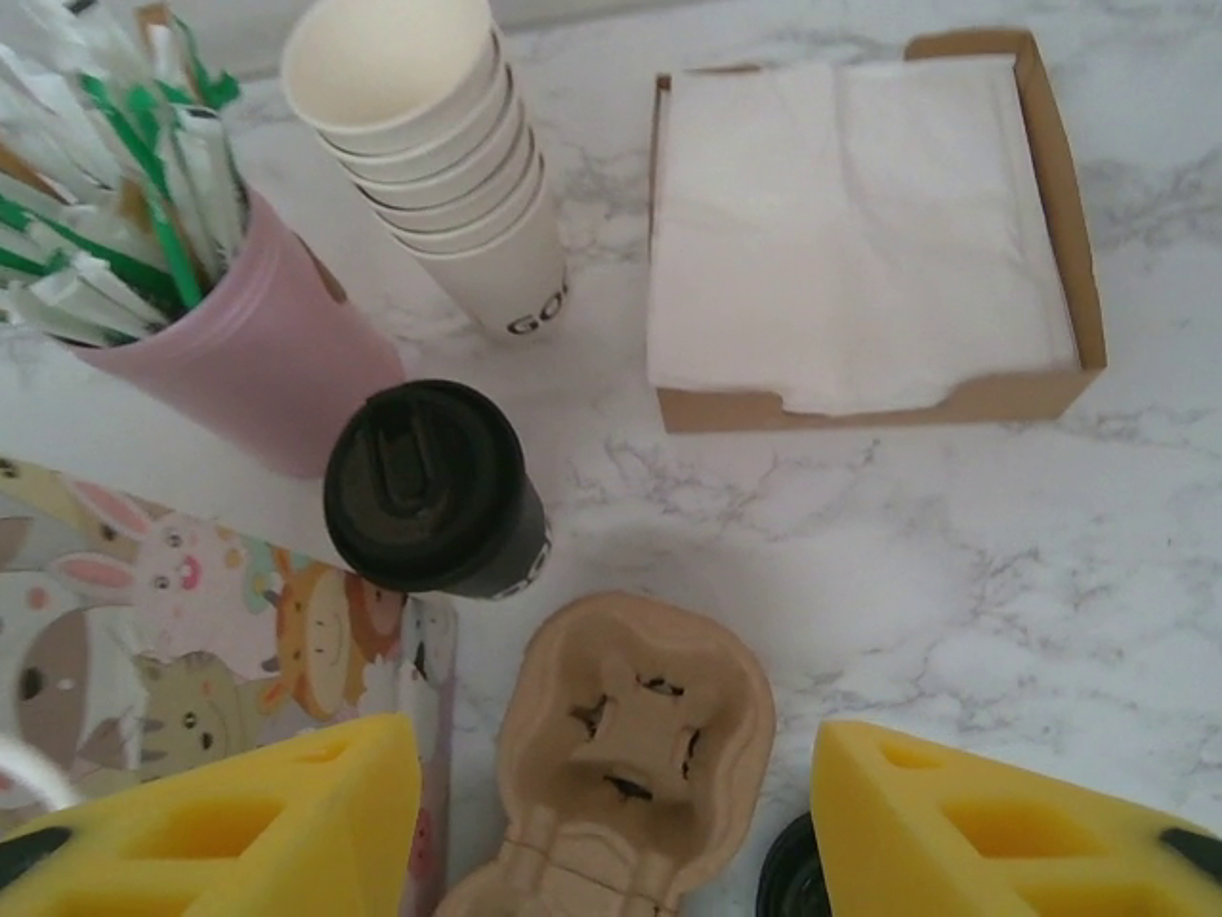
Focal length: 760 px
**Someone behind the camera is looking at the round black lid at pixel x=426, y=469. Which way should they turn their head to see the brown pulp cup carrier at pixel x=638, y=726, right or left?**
right

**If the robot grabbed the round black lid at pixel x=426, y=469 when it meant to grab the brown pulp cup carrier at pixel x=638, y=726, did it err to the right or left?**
left

